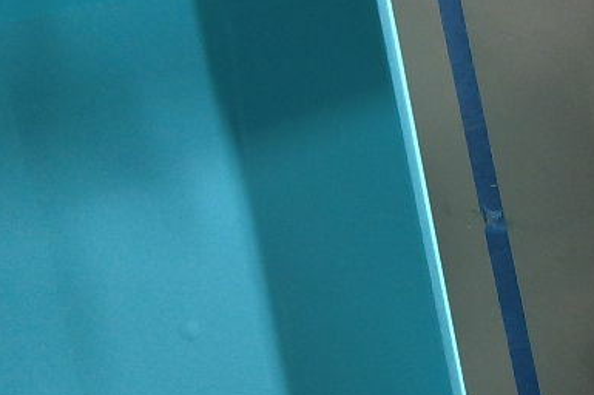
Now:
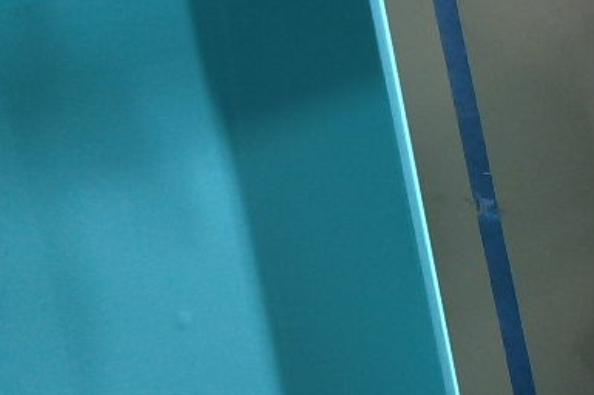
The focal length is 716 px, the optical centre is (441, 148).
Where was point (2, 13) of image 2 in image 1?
[12, 25]
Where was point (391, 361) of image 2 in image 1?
[397, 373]
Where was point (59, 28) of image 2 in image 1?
[69, 40]
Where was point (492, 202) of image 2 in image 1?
[499, 215]
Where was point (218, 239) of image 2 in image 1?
[226, 251]
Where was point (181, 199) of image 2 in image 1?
[189, 211]
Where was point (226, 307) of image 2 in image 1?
[233, 318]
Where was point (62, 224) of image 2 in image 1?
[70, 235]
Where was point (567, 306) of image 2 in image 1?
[573, 318]
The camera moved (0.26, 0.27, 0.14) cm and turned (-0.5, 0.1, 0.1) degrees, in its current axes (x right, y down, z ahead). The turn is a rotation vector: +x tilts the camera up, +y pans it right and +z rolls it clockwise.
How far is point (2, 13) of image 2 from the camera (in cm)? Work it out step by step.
In image 1: (12, 25)
Lens distortion: small
With the camera's turn undone = (12, 25) rotated by (0.5, -0.1, -0.1) degrees = (9, 19)
Disparity in x = 9 - 2 = 7 px, too small to triangulate
Estimated depth ≈ 31.2 cm
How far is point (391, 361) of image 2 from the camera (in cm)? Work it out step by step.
In image 1: (397, 373)
Lens distortion: small
With the camera's turn undone = (397, 373) rotated by (0.5, -0.1, -0.1) degrees = (396, 366)
Disparity in x = 396 - 391 = 5 px, too small to triangulate
Estimated depth ≈ 32.0 cm
